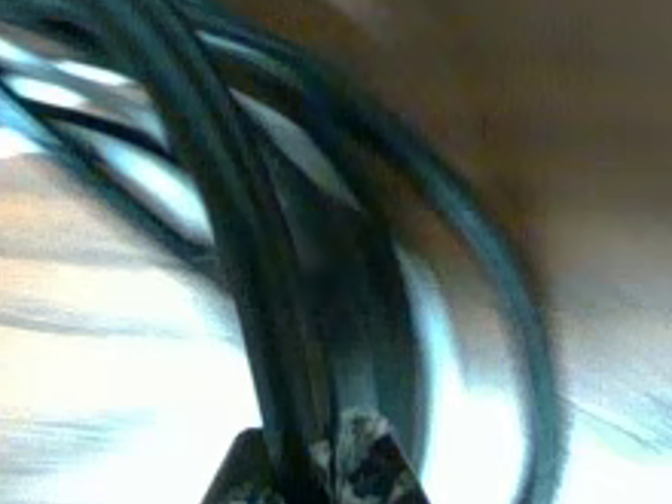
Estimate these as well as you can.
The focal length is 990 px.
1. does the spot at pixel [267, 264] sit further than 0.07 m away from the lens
yes
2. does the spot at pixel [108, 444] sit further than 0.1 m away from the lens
yes
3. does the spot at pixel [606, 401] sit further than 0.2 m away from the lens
no
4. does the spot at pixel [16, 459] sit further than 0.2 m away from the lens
no
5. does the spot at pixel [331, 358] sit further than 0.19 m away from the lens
no
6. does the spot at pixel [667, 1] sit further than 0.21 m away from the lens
no
